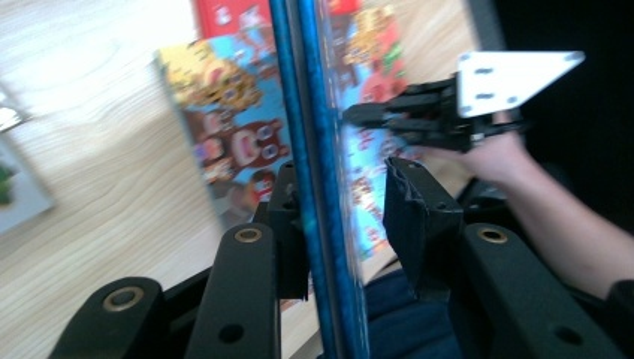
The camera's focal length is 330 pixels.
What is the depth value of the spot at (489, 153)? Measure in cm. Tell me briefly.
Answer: The distance between the lens and the spot at (489, 153) is 33.5 centimetres.
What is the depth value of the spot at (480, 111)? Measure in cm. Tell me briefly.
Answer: The distance between the lens and the spot at (480, 111) is 25.9 centimetres.
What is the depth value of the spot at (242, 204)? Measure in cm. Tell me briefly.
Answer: The distance between the lens and the spot at (242, 204) is 30.0 centimetres.
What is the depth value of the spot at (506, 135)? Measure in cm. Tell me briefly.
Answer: The distance between the lens and the spot at (506, 135) is 32.9 centimetres.
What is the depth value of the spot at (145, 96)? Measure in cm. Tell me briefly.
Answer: The distance between the lens and the spot at (145, 96) is 27.2 centimetres.
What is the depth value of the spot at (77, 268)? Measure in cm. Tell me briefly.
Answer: The distance between the lens and the spot at (77, 268) is 25.8 centimetres.
